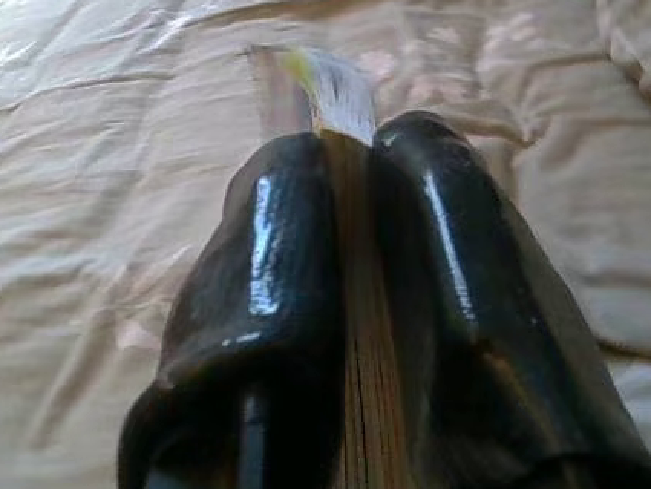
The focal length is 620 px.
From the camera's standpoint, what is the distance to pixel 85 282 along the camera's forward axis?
0.401m

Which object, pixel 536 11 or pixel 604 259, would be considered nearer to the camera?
pixel 604 259

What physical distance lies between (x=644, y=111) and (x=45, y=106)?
1.653 ft

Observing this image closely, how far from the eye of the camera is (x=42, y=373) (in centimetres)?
36.1

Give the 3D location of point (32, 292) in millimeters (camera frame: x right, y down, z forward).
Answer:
(-193, 31, 406)

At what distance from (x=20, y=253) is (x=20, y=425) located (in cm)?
13.9

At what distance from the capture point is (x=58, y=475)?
1.040ft

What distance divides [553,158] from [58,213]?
1.165 ft

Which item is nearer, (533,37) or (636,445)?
(636,445)

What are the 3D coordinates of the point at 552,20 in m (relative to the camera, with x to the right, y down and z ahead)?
(0.185, -0.183, 0.482)

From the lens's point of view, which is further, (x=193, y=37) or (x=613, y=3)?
(x=193, y=37)

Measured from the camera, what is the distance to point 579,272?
324 mm

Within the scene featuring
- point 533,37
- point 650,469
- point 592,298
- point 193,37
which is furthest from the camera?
point 193,37

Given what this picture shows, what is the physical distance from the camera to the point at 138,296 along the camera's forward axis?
1.257 feet

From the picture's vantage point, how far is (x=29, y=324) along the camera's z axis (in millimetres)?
388

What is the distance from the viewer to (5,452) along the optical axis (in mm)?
333

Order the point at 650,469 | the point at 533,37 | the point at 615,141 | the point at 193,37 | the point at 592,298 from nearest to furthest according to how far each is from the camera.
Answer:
the point at 650,469, the point at 592,298, the point at 615,141, the point at 533,37, the point at 193,37

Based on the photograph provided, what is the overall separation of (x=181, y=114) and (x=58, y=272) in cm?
17.2

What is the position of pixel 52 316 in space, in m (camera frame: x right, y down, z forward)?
(-0.171, 0.045, 0.388)

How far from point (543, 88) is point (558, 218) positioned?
0.430ft

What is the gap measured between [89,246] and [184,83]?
0.191 m

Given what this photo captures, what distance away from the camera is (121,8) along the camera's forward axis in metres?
0.661

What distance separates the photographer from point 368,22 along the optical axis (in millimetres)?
542
